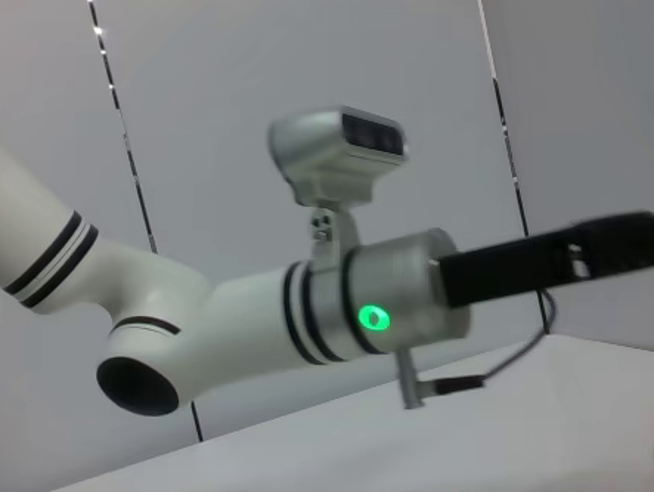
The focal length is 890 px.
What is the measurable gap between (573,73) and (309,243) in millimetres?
309

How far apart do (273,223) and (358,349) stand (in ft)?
1.501

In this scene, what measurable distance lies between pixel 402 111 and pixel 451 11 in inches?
4.79

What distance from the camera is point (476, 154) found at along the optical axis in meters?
0.985

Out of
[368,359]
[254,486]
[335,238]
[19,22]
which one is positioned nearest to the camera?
[335,238]

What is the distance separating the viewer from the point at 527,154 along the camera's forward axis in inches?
38.16

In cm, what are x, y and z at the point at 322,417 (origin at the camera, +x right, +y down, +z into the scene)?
(-0.4, 17.1, 89.1)

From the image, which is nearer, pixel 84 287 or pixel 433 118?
pixel 84 287

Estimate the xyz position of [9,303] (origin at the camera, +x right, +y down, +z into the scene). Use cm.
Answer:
(-30.0, 5.5, 84.6)

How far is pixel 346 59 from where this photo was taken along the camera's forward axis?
3.064ft

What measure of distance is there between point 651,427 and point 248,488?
31.8 centimetres

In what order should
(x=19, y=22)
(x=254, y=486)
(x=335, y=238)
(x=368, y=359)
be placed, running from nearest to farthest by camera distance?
(x=335, y=238) < (x=254, y=486) < (x=19, y=22) < (x=368, y=359)

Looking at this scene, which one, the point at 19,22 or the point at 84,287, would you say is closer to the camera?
the point at 84,287

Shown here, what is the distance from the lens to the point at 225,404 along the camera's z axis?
0.913 metres

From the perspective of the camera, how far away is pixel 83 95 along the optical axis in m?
0.857

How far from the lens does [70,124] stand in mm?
855

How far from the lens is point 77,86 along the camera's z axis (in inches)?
33.67

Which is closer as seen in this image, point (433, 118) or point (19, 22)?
point (19, 22)

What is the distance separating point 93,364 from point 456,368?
0.376m

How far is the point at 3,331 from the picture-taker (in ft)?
2.777

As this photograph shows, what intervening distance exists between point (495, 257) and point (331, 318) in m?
0.091

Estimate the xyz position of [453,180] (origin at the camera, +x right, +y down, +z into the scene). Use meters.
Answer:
(0.139, -0.071, 0.978)

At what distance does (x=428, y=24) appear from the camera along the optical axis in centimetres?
96.1
